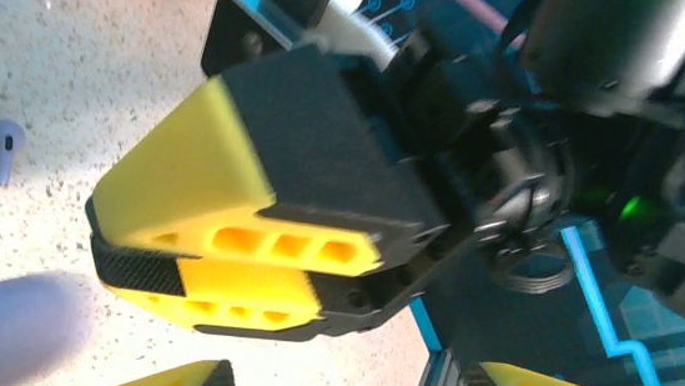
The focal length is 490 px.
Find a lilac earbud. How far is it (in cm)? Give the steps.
Location: (3, 134)
Edge pixels: (4, 120), (4, 185)
Size in pixels = 185 − 120 = 65 px
Real size ≈ 3.1 cm
Distance = focal length × real size ÷ size in pixels = 490 × 3.1 ÷ 65 = 23.4 cm
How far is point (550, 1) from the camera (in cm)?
17.0
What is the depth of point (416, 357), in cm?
58.4
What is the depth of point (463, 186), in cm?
12.4
